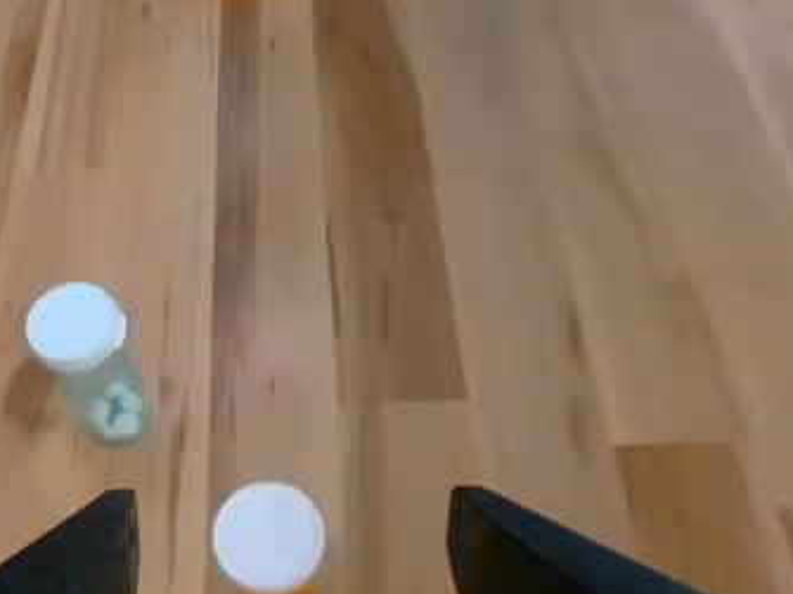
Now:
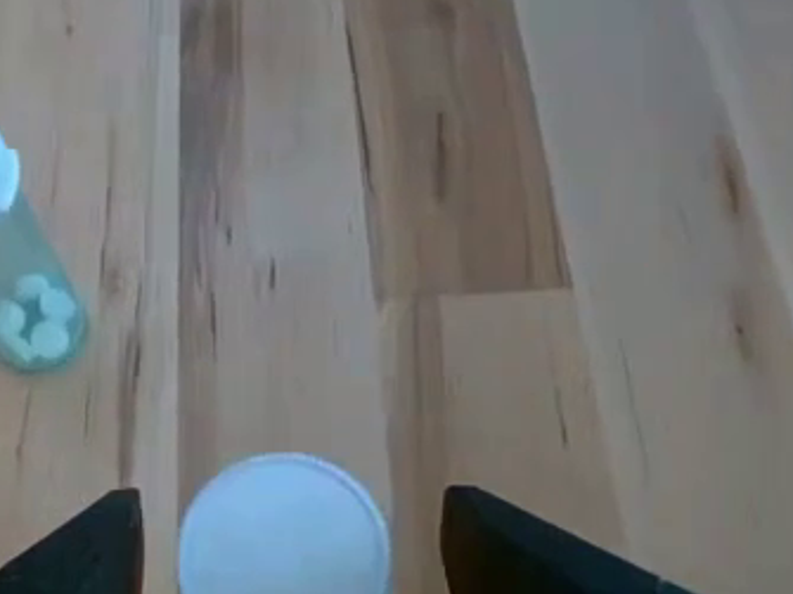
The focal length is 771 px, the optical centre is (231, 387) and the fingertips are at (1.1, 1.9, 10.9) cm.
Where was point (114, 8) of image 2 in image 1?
[170, 207]
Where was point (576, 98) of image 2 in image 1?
[476, 275]
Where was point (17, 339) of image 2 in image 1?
[105, 423]
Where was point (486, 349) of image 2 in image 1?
[411, 438]
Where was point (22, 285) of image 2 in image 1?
[109, 389]
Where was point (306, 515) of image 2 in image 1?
[281, 533]
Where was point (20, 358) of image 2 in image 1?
[106, 436]
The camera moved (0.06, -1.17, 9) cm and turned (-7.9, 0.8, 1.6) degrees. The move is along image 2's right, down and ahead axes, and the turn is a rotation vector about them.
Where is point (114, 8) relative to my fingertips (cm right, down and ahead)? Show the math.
Same point in image 1: (170, 207)
Lens distortion: small
With the camera's turn undone = (170, 207) rotated by (7.9, -0.8, -1.6) degrees = (150, 92)
Parallax in y = 92 − 8 = 84 px
Pixels from centre = 92 − 387 = -295 px
Depth = (focal length × move down − pixels from centre × move ahead) / parallax = (771 × (-1.17) − (-295) × 9) / 84 = (-902.07 − (-2655)) / 84 = 1752.93 / 84 = 20.9 cm
Right of the camera = (x − centre x) × depth / focal length = (114 − 231) × 20.9 / 771 = -3.2 cm
Down from the camera = (y − centre y) × depth / focal length = (8 − 387) × 20.9 / 771 = -10.3 cm
Offset = (right, down, depth) − fingertips = (-3.2, -10.3, 20.9) − (1.1, 1.9, 10.9) = (-4.3, -12.2, 10.0) cm
Between the fingers? no
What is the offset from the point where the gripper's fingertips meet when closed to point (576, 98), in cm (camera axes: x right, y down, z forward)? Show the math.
Same point in image 1: (476, 275)
Lens distortion: small
With the camera's turn undone = (476, 275) rotated by (7.9, -0.8, -1.6) degrees = (467, 157)
Parallax in x = 467 − 576 = -109 px
Pixels from centre = 467 − 231 = 236 px
Depth = (focal length × move right − pixels from centre × move ahead) / parallax = (771 × 0.06 − 236 × 9) / (-109) = (46.26 − 2124) / (-109) = -2077.74 / (-109) = 19.1 cm
Right of the camera = (x − centre x) × depth / focal length = (576 − 231) × 19.1 / 771 = 8.5 cm
Down from the camera = (y − centre y) × depth / focal length = (98 − 387) × 19.1 / 771 = -7.2 cm
Offset = (right, down, depth) − fingertips = (8.5, -7.2, 19.1) − (1.1, 1.9, 10.9) = (7.4, -9.1, 8.2) cm
Between the fingers? no
